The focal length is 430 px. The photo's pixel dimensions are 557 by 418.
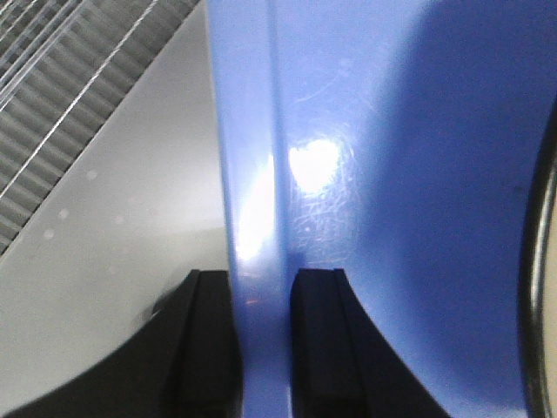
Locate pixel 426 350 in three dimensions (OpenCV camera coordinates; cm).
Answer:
(5.9, 5.9, 16.2)

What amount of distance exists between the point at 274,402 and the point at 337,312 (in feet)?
0.080

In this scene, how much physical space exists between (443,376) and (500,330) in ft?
0.089

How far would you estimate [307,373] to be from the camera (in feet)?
0.235

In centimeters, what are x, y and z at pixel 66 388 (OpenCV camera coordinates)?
(-3.0, 2.9, 6.4)

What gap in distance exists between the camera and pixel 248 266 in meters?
0.095

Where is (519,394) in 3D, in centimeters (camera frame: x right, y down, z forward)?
(8.9, 7.2, 15.5)

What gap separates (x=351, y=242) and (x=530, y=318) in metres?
0.067

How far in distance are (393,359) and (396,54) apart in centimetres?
11.1

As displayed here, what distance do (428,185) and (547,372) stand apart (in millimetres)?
76

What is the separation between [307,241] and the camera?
154mm

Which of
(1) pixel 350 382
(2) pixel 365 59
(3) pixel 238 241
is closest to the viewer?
(1) pixel 350 382

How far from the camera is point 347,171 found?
156mm

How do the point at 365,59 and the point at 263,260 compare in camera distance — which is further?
the point at 365,59

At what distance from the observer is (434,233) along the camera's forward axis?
6.41 inches

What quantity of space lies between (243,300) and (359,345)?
2.7cm

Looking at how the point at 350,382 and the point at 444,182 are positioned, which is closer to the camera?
the point at 350,382

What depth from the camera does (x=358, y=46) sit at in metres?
0.148

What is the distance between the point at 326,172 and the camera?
0.500 feet

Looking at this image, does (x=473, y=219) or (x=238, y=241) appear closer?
(x=238, y=241)

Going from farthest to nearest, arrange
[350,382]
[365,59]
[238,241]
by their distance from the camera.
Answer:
[365,59] → [238,241] → [350,382]

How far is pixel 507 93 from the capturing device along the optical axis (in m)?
0.160

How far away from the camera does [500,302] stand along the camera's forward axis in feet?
0.524
